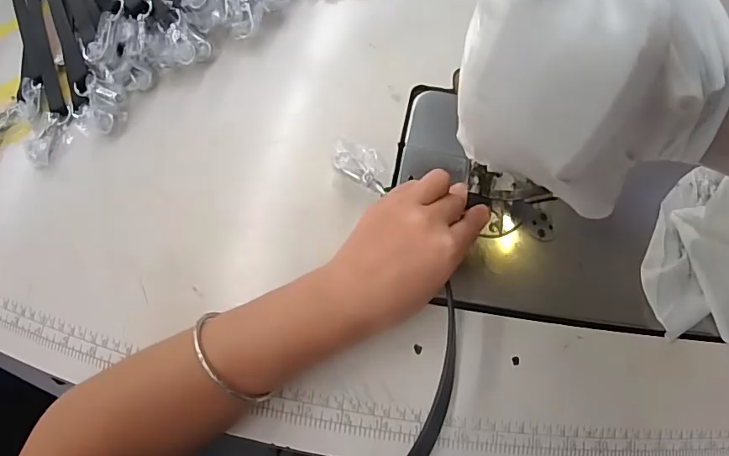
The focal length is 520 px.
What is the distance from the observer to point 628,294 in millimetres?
358

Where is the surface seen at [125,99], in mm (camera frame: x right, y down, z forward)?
(-200, -100, 383)

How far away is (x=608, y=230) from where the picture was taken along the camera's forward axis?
0.38 m

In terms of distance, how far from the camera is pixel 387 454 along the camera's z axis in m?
0.30

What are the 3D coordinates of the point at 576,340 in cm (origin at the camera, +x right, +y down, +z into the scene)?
(14.8, 8.2, 33.9)

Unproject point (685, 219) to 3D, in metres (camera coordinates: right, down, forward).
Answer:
(0.265, -0.006, 0.371)

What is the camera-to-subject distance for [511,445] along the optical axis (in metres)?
0.31

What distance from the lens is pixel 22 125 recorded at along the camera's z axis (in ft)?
1.19

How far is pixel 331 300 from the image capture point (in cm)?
29.8

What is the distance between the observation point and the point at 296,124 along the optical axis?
15.65 inches

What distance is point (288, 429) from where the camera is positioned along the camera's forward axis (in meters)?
0.31

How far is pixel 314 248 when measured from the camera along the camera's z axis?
357 mm
